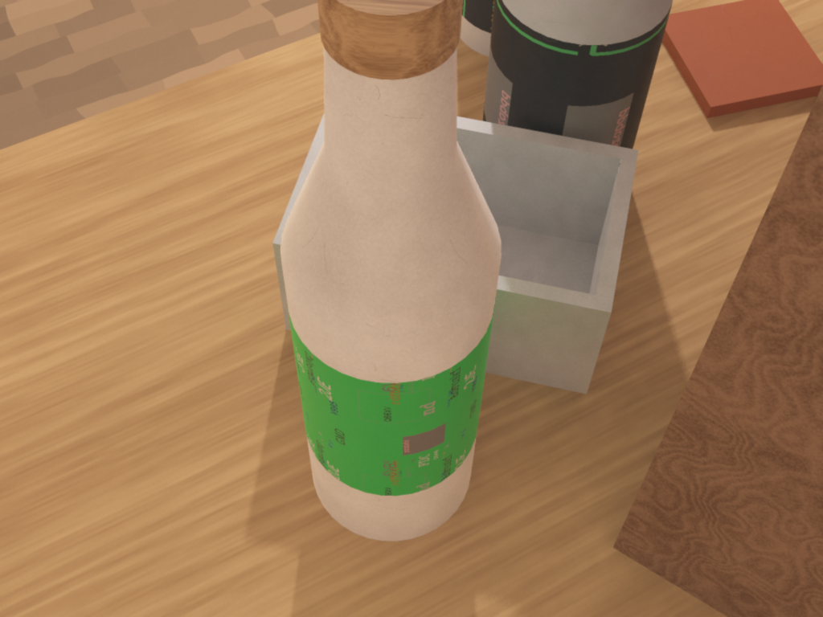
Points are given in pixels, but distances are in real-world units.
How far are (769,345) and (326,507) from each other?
0.620ft

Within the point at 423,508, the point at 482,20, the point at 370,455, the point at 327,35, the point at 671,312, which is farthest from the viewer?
the point at 482,20

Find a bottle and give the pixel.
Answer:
(391, 273)

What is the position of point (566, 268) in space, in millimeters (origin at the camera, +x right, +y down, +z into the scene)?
(65, -17, 457)

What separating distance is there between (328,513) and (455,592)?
0.179 feet

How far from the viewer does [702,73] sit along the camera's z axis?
51.7cm

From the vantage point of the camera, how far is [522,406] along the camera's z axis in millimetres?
424

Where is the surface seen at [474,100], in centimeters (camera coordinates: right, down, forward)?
(3.0, -9.9, 51.5)

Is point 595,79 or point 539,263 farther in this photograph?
point 539,263

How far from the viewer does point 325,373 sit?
11.96 inches

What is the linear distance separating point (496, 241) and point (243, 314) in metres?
0.183

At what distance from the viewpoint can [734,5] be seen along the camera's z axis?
1.785ft

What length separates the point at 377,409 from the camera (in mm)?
309

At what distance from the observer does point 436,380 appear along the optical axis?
0.301 m

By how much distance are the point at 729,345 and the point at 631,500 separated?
14.6 centimetres

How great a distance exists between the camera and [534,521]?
15.63 inches

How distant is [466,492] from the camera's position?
1.322 feet

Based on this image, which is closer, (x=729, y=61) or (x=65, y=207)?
(x=65, y=207)
